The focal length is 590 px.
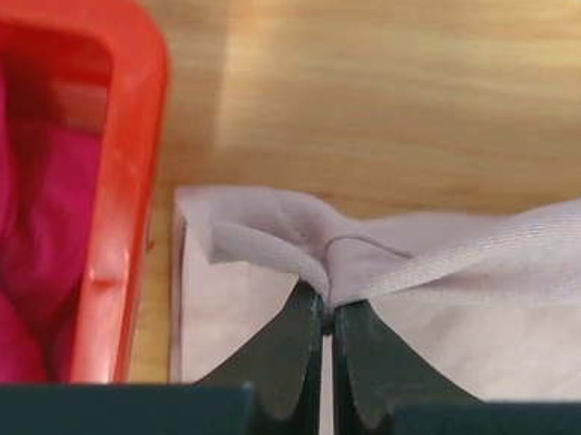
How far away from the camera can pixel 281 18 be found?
0.758ft

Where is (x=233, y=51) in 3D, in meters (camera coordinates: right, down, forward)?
(-0.022, -0.065, 0.231)

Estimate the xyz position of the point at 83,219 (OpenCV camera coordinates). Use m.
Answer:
(-0.071, 0.001, 0.208)

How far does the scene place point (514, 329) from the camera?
225 mm

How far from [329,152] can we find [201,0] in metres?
0.077

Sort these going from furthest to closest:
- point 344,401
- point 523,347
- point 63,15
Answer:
1. point 523,347
2. point 63,15
3. point 344,401

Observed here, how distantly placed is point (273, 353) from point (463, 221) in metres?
0.159

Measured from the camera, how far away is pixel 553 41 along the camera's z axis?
0.773 ft

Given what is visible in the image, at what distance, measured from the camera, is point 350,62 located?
0.233 metres

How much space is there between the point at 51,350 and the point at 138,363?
46mm

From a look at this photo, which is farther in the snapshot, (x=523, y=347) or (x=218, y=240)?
(x=523, y=347)

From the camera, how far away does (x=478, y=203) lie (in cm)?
24.0

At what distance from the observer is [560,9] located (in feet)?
0.769

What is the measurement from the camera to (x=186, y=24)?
230 millimetres

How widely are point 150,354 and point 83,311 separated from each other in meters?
0.088

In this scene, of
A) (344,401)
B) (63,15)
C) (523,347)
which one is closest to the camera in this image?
(344,401)

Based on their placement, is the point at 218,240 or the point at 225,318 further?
the point at 225,318

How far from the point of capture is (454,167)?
0.238 meters

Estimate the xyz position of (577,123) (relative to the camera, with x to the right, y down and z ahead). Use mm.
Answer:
(122, -40, 239)

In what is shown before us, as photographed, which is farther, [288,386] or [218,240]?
[218,240]

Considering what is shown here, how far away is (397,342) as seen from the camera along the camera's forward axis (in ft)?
0.322

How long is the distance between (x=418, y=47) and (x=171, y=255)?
130 mm

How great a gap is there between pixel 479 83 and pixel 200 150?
0.117m
